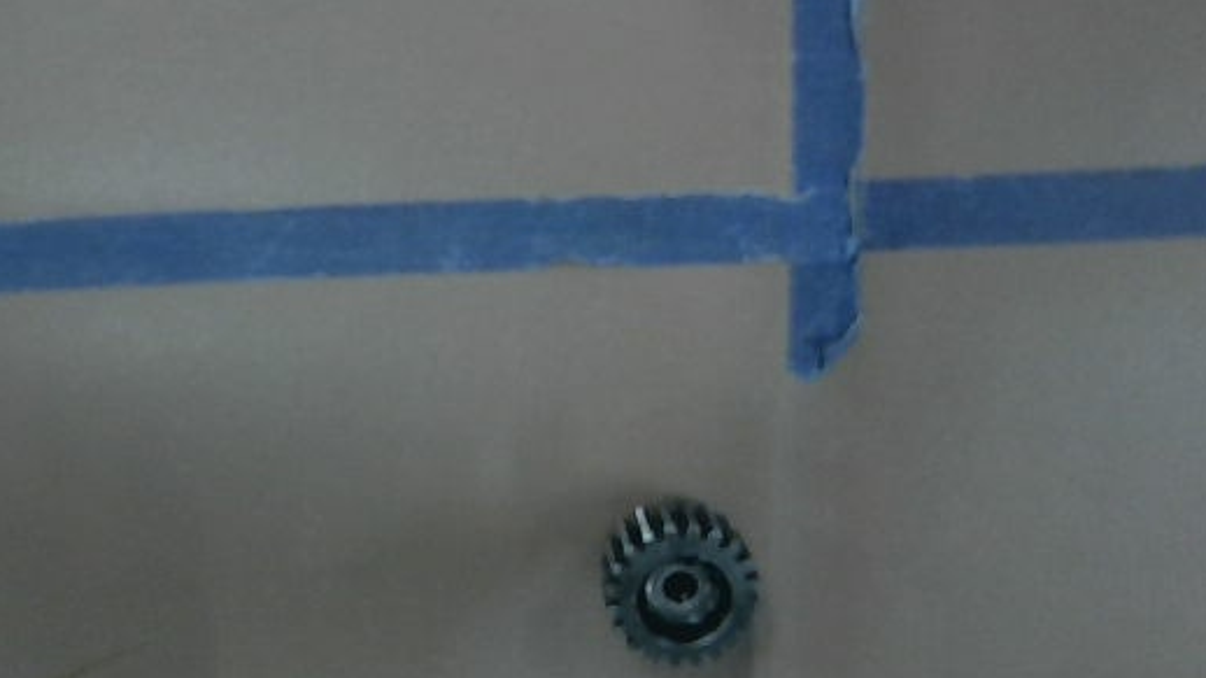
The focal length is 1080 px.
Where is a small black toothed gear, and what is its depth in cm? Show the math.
Position in the image: (680, 569)
Endpoints: (680, 499), (680, 660)
Apparent size = 660 - 499 = 161 px
True size ≈ 2.3 cm
Depth = focal length * true size / apparent size = 1080 * 2.3 / 161 = 15.4 cm
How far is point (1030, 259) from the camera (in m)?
0.154
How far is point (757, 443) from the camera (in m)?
0.158
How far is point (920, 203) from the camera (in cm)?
15.2
